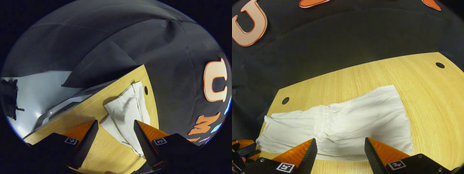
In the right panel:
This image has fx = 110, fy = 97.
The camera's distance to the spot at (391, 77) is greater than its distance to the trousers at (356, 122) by 14cm.
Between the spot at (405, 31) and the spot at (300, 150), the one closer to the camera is the spot at (300, 150).
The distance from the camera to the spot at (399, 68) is 42cm.
